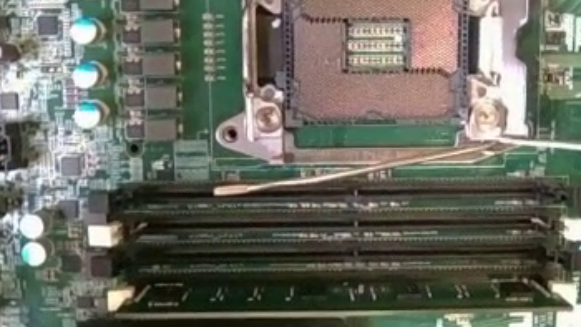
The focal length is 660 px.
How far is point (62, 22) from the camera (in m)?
0.210
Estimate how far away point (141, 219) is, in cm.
21.2
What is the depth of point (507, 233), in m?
0.215
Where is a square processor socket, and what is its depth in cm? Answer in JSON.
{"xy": [375, 35], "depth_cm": 20.8}
